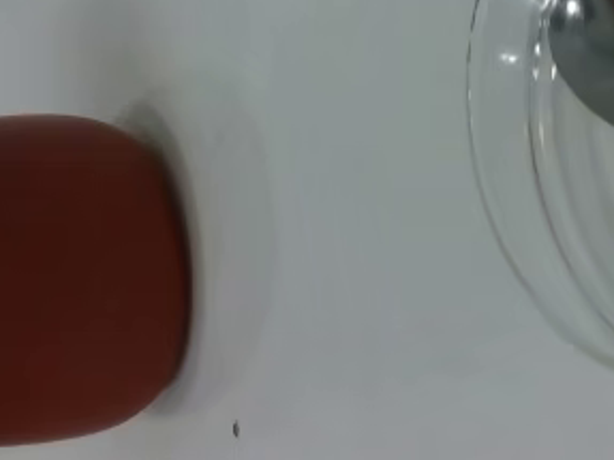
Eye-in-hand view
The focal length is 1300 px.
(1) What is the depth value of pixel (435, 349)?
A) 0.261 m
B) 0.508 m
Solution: A)
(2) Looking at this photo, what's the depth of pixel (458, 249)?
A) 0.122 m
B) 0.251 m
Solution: B)
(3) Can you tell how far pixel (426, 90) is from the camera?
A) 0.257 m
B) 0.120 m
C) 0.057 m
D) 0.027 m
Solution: A)
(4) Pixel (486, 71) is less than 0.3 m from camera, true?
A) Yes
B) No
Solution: A)
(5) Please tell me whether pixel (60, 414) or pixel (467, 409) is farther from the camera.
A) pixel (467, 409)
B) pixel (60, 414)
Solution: B)
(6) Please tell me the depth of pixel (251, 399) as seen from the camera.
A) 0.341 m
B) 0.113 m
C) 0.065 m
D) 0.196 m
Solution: A)
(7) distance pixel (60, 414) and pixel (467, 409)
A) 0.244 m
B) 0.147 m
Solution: B)
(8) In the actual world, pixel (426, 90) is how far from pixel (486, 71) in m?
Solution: 0.021 m
